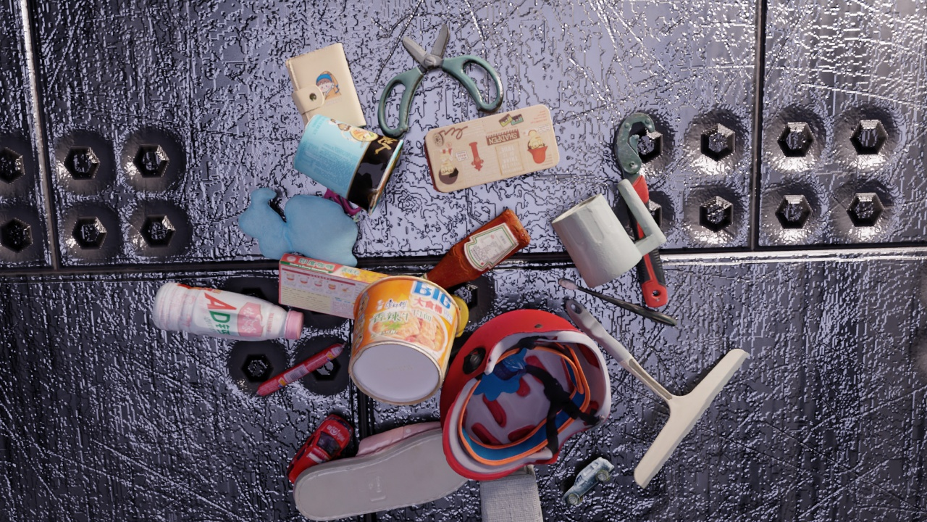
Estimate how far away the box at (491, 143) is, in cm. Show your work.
Opposite edges: (428, 163), (554, 133)
True size across the line of sight ≈ 17.5 cm
Size in the image = √((554 − 428)² + (163 − 133)²) = 130 px
Focal length ≈ 660 px
Depth = focal length × true size / size in the image = 660 × 17.5 / 130 = 88.8 cm
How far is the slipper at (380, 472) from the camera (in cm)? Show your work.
Opposite edges: (297, 509), (443, 445)
True size across the line of sight ≈ 22.9 cm
Size in the image = √((443 − 297)² + (509 − 445)²) = 159 px
Depth = focal length × true size / size in the image = 660 × 22.9 / 159 = 95.1 cm
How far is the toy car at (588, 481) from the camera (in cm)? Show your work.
Opposite edges: (564, 501), (610, 462)
True size across the line of sight ≈ 8.7 cm
Size in the image = √((610 − 564)² + (501 − 462)²) = 60 px
Depth = focal length × true size / size in the image = 660 × 8.7 / 60 = 95.7 cm
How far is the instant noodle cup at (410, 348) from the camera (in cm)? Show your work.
Opposite edges: (403, 276), (403, 405)
True size across the line of sight ≈ 17.1 cm
Size in the image = 405 − 276 = 129 px
Depth = focal length × true size / size in the image = 660 × 17.1 / 129 = 87.5 cm
